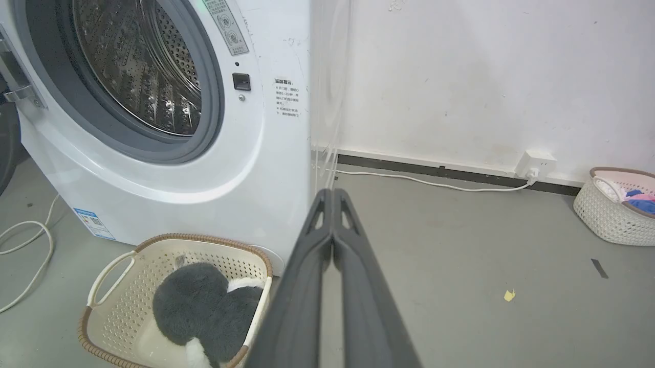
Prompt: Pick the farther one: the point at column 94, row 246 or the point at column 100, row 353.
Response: point at column 94, row 246

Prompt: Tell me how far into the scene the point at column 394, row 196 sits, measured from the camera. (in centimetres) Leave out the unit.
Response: 87.5

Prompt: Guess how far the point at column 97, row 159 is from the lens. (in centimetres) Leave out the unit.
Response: 48.1

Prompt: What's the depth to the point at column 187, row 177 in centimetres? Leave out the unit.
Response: 46.2

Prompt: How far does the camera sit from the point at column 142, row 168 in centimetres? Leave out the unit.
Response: 47.5

